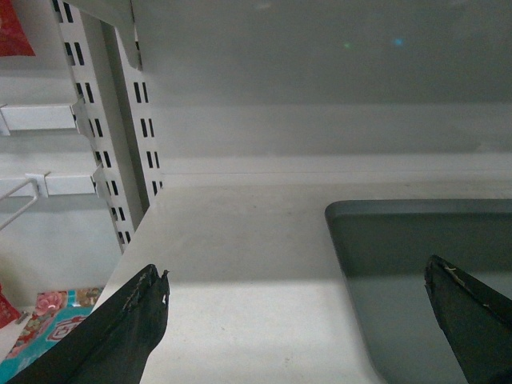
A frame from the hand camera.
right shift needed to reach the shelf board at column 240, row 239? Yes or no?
no

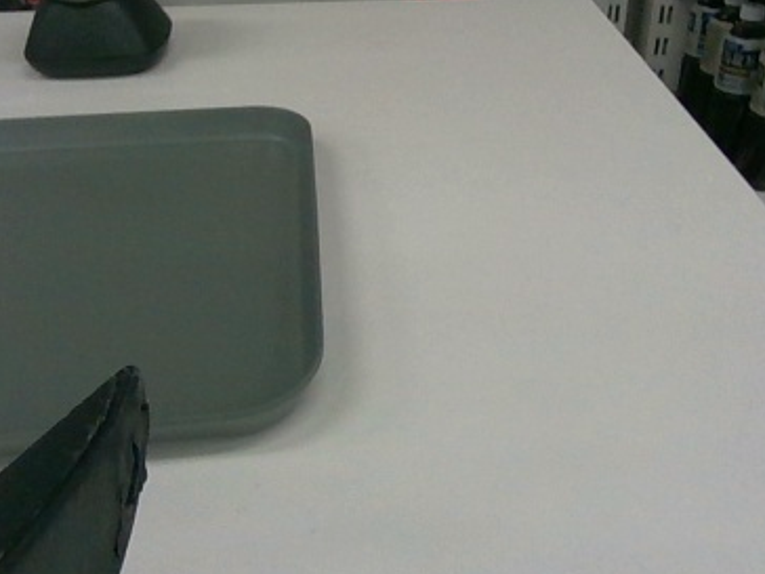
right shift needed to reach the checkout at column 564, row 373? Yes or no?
yes

